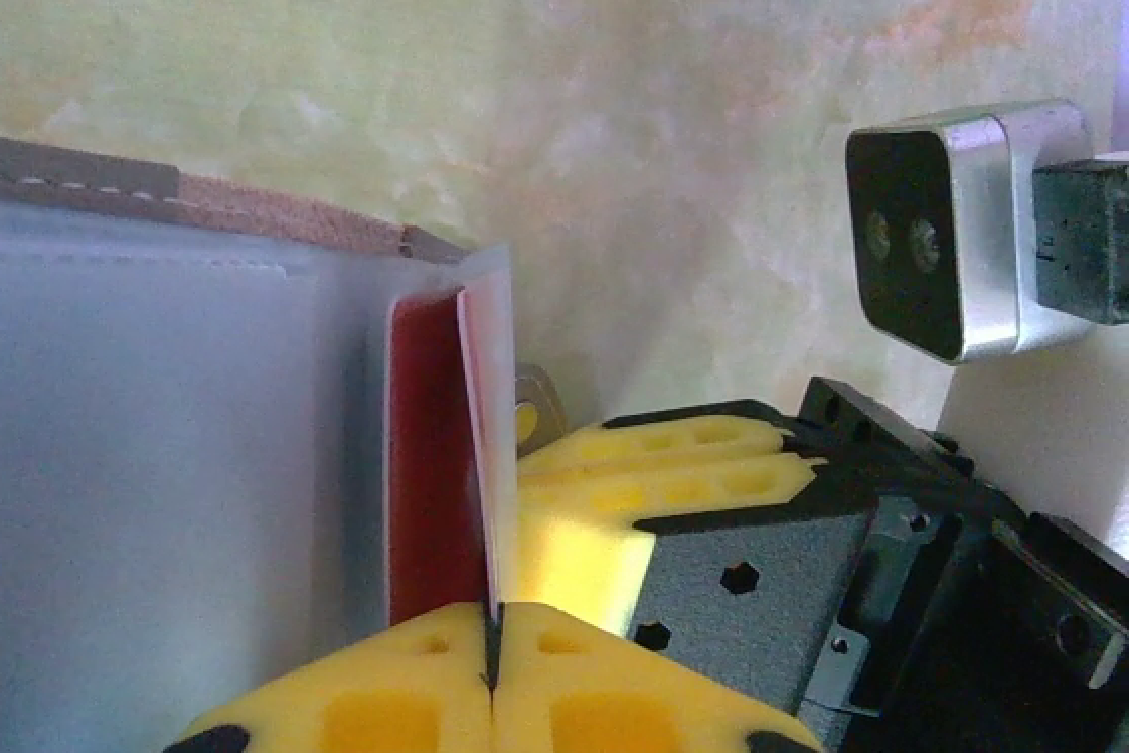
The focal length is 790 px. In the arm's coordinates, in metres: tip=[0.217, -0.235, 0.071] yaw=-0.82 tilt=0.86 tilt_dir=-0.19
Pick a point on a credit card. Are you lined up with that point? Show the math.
Credit card: pixel (486, 452)
Where the gripper would land if it went straight down: (393, 557)
Offset right in the picture ≈ 0.008 m
Offset up in the picture ≈ 0.014 m
Picture right, in the arm's axes = (cos(yaw), sin(yaw)) = (cos(-0.82), sin(-0.82)) = (0.682, -0.731)
Picture up, in the arm's axes = (-sin(yaw), cos(yaw)) = (0.731, 0.682)
Move = offset right · picture right + offset up · picture up = 0.008 · (0.682, -0.731) + 0.014 · (0.731, 0.682) = (0.016, 0.004) m
Target = tip + move = (0.217, -0.235) + (0.016, 0.004) = (0.233, -0.231) m
Distance to move = √(0.016² + 0.004²) = 0.016 m
Lined up (within 0.02 m)? 0.016 < 0.02, so yes
